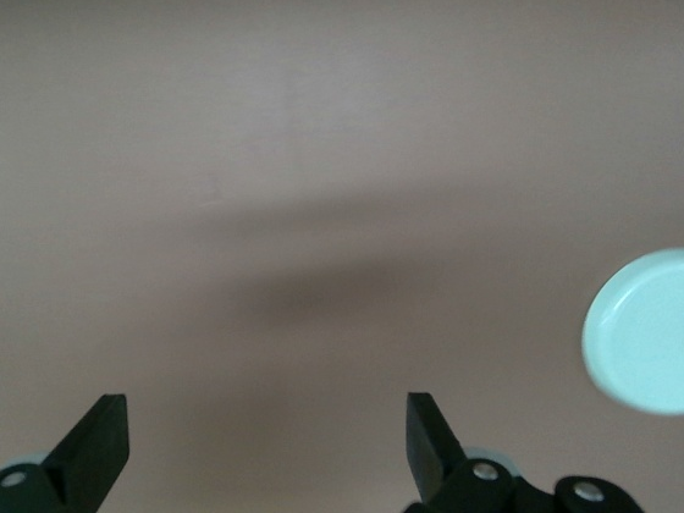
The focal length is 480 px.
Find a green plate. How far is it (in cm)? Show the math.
Pixel: (640, 330)
Endpoints: (632, 260), (632, 407)
Size in the image = 407 - 260 = 147 px
Actual size ≈ 16.3 cm
Depth = focal length * actual size / size in the image = 480 * 16.3 / 147 = 53.2 cm
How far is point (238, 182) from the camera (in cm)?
48.4
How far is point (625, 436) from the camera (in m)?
0.52
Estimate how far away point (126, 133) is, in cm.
47.8
